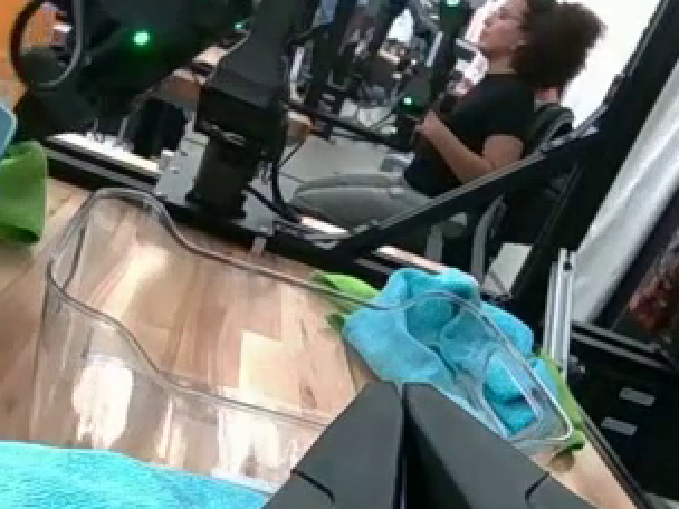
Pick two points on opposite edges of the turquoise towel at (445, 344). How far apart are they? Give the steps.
True span: about 17.2 cm
Opposite edges: (384, 290), (532, 423)
Apparent span = sqrt((532 - 384)^2 + (423 - 290)^2) = 199 px
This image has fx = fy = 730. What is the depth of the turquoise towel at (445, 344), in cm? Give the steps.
Depth = focal length * true span / apparent span = 730 * 17.2 / 199 = 63.1 cm
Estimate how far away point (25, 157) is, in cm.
54.2
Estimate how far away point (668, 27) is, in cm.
71.9
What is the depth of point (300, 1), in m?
0.680
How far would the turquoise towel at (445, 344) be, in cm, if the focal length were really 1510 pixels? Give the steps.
Depth = focal length * true span / apparent span = 1510 * 17.2 / 199 = 130.5 cm
